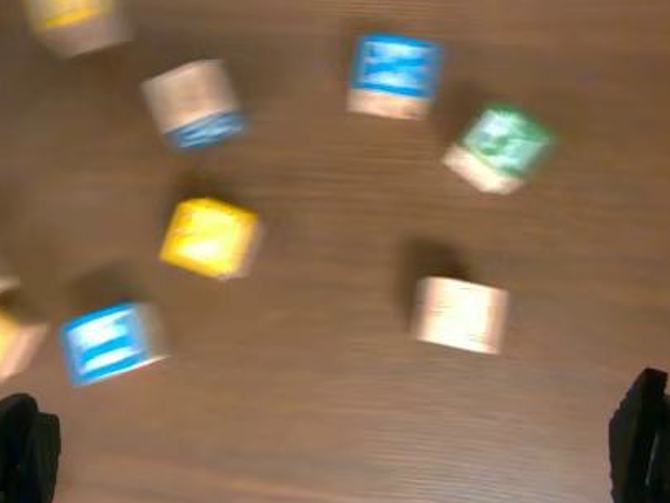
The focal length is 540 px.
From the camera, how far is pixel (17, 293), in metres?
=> 0.286 metres
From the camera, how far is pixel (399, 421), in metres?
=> 0.280 metres
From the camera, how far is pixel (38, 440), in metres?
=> 0.086 metres
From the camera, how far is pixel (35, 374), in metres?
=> 0.281 metres
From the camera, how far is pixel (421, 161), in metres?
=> 0.298 metres
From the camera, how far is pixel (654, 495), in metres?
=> 0.087 metres
